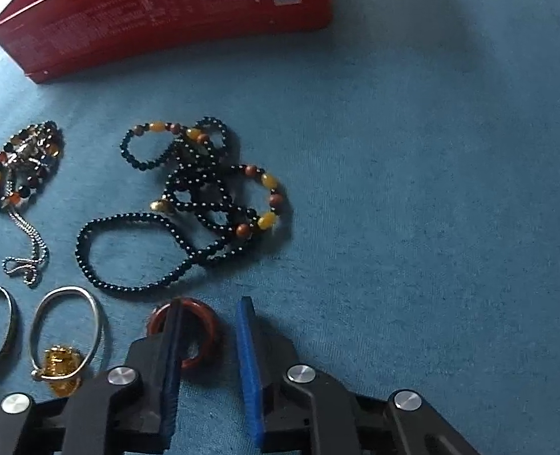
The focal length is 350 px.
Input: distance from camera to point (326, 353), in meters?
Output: 0.117 m
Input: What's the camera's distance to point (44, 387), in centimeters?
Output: 12.3 cm
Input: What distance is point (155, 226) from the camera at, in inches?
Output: 5.8 in
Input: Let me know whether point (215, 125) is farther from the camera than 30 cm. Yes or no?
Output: no
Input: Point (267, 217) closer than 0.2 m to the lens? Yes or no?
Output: yes
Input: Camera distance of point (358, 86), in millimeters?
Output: 158 mm
